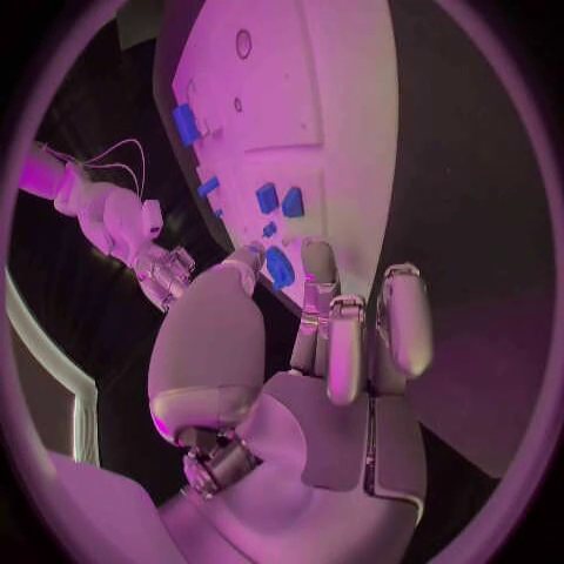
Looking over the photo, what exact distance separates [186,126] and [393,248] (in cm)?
33.0

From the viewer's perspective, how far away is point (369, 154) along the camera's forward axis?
3.21 inches

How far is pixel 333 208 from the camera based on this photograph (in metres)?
0.127

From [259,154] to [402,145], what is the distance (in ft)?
0.448

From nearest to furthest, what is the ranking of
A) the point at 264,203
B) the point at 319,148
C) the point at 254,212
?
the point at 319,148 < the point at 264,203 < the point at 254,212

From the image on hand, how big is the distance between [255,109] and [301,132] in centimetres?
5.4

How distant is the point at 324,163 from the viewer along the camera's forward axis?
0.107 m

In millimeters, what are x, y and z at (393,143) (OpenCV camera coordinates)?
(65, -66, 67)

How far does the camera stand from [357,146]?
83mm

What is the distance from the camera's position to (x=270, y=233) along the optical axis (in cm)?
21.2

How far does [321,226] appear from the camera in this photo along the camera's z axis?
14.5cm

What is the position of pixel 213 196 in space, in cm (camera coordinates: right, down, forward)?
(-15.5, -14.9, 30.6)

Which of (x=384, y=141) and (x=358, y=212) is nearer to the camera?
(x=384, y=141)

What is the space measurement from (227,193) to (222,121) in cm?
10.7

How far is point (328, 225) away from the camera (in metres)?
0.141

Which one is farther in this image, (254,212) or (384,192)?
(254,212)

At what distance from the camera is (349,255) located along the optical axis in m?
0.143

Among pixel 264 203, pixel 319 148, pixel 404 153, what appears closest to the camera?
pixel 404 153

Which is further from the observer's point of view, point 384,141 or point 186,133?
point 186,133

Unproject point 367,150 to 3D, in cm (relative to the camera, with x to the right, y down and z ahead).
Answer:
(5.4, -6.8, 8.1)

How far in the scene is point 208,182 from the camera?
9.11 inches

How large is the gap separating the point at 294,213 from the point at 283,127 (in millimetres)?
61

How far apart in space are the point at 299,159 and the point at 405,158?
0.275 feet
